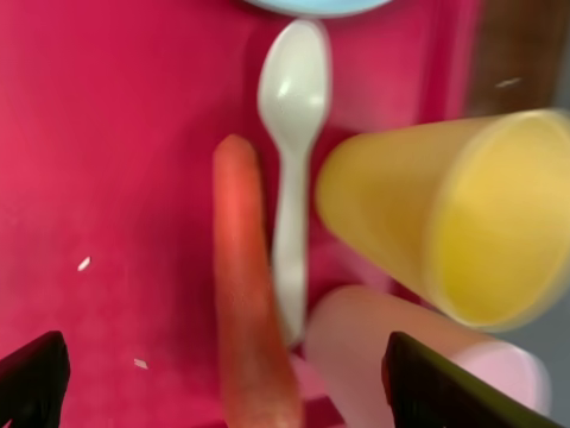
Q: If the items were numbered upward starting from the bottom of the picture, which of the carrot near (261, 403) or the spoon near (293, 88) gets the larger number?
A: The spoon.
Q: Ranking the objects by how close they appear to the image's bottom edge, closest first, does the spoon near (293, 88) rank above the carrot near (261, 403)?
A: No.
